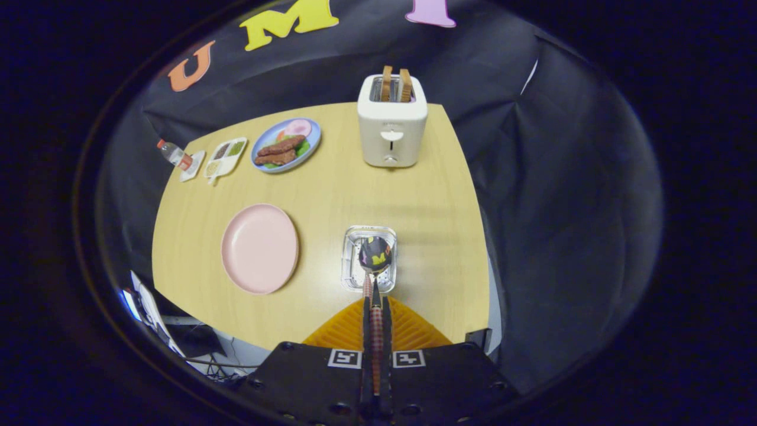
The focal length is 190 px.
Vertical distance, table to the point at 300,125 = 33 mm
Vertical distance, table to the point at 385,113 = 170 mm
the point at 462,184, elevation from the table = 0 mm
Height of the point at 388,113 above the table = 171 mm
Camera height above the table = 353 mm
